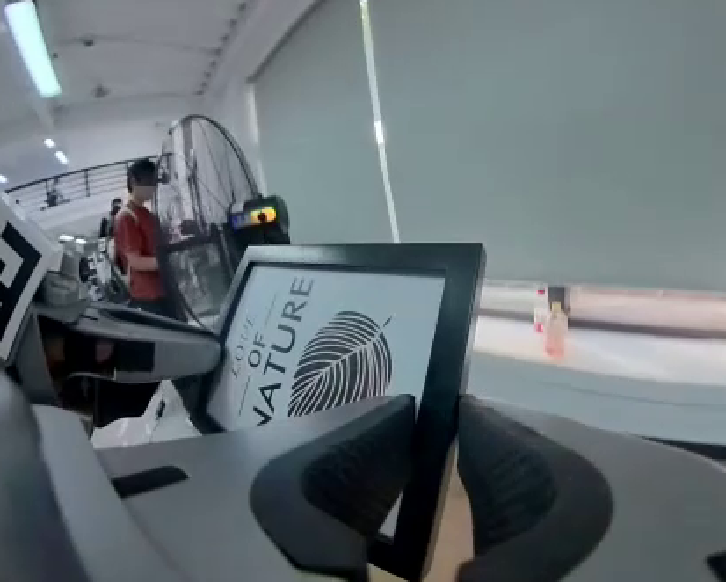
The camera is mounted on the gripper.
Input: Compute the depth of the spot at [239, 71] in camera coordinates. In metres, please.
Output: About 2.48 m.
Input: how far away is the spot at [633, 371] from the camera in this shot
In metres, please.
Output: About 0.70 m.
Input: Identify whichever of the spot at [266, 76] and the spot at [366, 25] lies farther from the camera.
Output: The spot at [266, 76].
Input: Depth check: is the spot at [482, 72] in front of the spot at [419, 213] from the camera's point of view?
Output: Yes.
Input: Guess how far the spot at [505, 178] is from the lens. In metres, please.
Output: About 1.03 m.
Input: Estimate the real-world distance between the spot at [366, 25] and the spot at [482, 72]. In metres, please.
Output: About 0.96 m.
